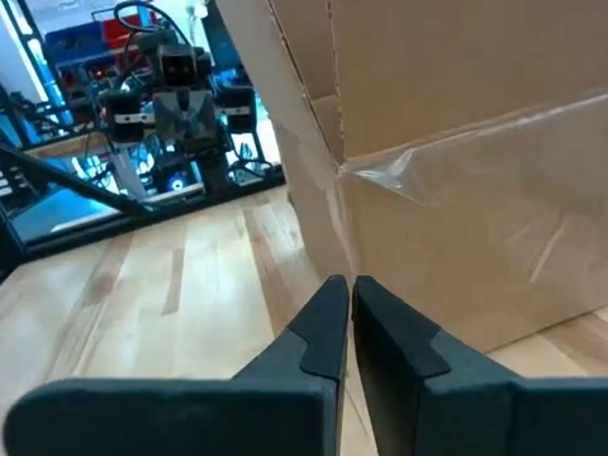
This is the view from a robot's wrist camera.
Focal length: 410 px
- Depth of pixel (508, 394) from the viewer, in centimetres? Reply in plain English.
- Looking through the camera, pixel (508, 394) is about 3.6 centimetres away.
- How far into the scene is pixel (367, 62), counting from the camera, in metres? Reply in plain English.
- Measured from the camera, pixel (367, 62) is 0.168 metres away.
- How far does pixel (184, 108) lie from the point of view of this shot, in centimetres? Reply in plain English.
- Pixel (184, 108) appears at a camera distance of 53.8 centimetres.
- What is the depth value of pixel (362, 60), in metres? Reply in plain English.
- From where the picture was taken, pixel (362, 60) is about 0.167 metres away.
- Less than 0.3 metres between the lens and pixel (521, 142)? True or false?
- true
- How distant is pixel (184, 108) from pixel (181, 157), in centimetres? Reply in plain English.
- Measured in 3D, the distance from pixel (181, 157) to pixel (184, 108) is 6.5 centimetres.
